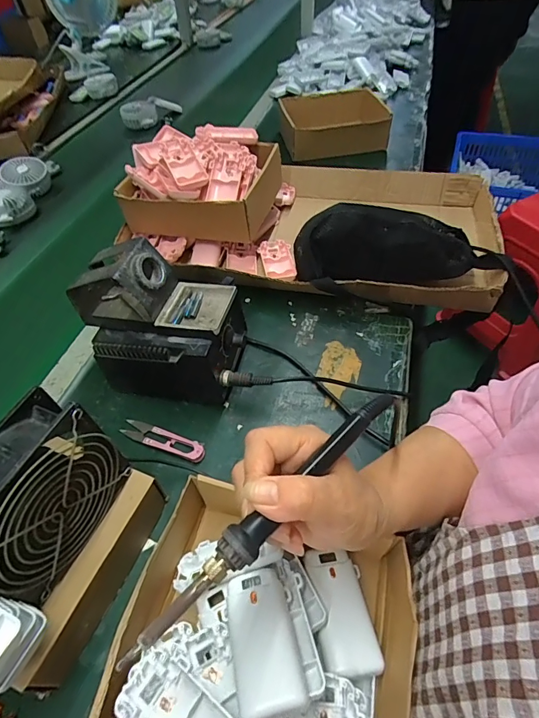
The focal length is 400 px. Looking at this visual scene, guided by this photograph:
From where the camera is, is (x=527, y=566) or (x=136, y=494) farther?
(x=136, y=494)

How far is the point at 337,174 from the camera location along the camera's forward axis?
725 mm

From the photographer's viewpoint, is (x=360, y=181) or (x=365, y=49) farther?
(x=365, y=49)

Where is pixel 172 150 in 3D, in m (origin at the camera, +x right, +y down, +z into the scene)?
(-0.145, -0.314, 0.604)

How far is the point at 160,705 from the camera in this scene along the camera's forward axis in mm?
268

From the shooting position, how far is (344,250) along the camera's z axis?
1.744 feet

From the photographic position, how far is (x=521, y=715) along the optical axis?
0.636ft

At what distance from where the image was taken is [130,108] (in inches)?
40.32

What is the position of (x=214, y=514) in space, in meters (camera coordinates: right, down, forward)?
(-0.053, 0.150, 0.392)

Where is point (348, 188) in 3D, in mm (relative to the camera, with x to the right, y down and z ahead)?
(145, -311, 734)

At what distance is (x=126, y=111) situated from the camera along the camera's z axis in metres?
1.03

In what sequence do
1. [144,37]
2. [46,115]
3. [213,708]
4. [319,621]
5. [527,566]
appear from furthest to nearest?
[144,37] > [46,115] > [319,621] > [213,708] > [527,566]

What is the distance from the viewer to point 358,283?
1.740 feet

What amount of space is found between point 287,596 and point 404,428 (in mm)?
219

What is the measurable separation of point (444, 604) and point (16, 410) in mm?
316

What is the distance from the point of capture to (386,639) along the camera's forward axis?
1.030ft

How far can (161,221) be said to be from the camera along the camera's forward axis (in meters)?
0.61

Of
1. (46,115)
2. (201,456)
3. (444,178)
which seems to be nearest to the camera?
(201,456)

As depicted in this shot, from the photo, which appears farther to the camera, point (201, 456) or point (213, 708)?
point (201, 456)

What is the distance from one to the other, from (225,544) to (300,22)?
1860 mm

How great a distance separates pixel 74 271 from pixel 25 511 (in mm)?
628

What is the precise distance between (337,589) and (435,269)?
1.342ft

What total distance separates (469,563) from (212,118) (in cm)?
119.5
